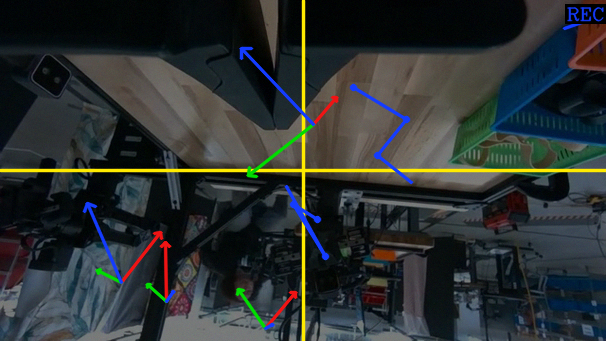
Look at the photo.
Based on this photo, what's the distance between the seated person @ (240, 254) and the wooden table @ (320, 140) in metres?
That's roughly 1.59 m.
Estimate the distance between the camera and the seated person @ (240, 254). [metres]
1.97 m or so.
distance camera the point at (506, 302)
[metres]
Estimated at 4.65 m.
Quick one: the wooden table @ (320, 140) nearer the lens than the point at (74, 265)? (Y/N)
Y.
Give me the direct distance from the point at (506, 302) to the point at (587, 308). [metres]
1.02 m
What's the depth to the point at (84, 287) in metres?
2.50 m or so.
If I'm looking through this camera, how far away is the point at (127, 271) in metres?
Roughly 3.06 m.
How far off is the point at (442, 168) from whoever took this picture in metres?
It's roughly 0.62 m from the lens.
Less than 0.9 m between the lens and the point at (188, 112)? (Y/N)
Y.
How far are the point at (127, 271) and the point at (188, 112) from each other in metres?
~3.20 m
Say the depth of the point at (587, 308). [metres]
Depth: 4.38 m.
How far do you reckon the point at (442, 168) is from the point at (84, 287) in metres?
My estimate is 2.97 m.
